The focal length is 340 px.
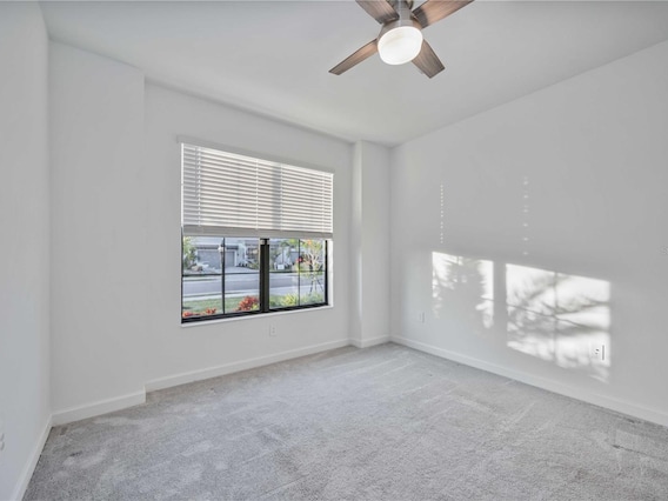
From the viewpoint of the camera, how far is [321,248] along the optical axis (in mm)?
4298

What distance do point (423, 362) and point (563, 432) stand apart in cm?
150

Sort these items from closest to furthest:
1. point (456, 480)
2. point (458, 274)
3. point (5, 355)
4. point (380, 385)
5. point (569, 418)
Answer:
point (5, 355) < point (456, 480) < point (569, 418) < point (380, 385) < point (458, 274)

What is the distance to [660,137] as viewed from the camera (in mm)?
2479

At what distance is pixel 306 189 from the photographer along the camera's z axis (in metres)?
4.02

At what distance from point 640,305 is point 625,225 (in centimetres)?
61

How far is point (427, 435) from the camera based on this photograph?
2.28m

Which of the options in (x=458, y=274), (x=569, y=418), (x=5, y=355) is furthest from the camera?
(x=458, y=274)

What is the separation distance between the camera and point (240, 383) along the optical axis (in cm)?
309

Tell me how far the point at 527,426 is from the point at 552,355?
0.87 meters

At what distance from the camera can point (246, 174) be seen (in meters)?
3.51

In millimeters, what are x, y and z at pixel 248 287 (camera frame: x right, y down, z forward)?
(-928, 400, 3647)

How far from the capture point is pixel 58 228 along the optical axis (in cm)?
236

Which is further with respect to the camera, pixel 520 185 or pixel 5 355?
pixel 520 185

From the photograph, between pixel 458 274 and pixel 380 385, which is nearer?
pixel 380 385

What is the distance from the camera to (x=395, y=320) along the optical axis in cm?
455

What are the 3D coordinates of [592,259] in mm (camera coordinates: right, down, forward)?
(2098, 70, 2799)

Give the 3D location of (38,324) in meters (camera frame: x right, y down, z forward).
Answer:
(-1.79, 0.44, 2.01)

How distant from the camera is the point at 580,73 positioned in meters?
2.82

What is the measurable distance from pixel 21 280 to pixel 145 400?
1451mm

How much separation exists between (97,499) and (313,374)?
1.95m

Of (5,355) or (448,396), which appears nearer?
(5,355)

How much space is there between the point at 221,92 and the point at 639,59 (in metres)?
3.33
